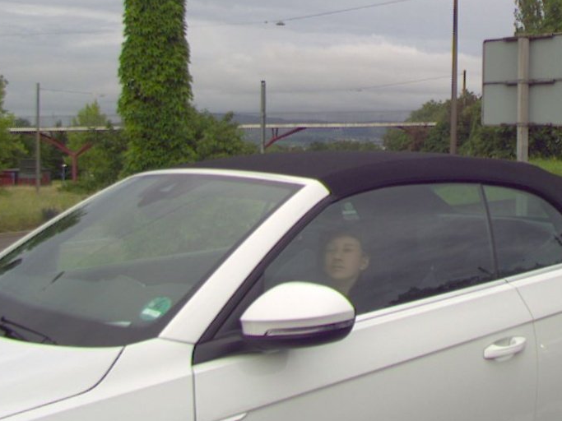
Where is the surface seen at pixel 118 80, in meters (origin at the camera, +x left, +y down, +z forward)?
(2.80, -2.20, 14.65)

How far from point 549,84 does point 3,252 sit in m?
11.8

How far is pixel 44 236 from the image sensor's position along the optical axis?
3.23 m

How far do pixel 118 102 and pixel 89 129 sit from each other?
0.81 meters

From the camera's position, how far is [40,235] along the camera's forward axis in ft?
10.8

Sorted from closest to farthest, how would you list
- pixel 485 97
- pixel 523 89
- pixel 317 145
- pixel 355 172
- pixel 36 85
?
pixel 355 172
pixel 317 145
pixel 523 89
pixel 485 97
pixel 36 85

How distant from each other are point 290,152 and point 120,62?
474 inches

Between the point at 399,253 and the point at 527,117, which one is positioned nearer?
the point at 399,253

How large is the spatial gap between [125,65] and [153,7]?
1.11 meters

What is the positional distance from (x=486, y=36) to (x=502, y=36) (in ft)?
0.95

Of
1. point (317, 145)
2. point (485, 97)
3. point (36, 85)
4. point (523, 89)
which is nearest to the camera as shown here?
point (317, 145)

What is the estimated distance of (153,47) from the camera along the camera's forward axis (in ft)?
46.8

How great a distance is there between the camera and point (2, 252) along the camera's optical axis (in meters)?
3.18

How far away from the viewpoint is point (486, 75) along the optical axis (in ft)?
47.0

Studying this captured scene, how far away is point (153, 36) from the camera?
14.3 metres

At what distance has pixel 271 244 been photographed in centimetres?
378

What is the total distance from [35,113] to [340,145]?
79.0 meters

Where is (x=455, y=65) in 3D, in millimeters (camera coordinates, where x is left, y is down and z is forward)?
(-9112, -7279, 41523)

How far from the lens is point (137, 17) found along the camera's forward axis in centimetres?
1442

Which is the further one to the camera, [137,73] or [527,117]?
[137,73]

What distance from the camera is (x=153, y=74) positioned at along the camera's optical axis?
14299mm

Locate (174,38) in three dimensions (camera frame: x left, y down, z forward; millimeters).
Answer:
(1850, -2921, 14502)

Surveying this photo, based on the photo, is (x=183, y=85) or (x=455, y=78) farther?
(x=455, y=78)
